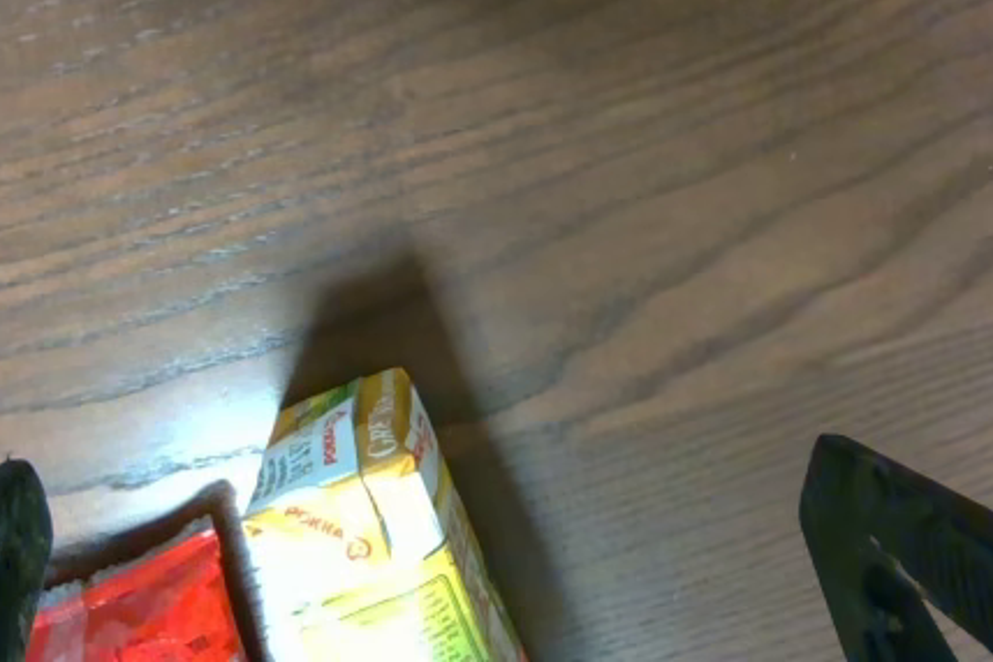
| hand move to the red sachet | 66 millimeters to the left, 93 millimeters down, 61 millimeters forward. |
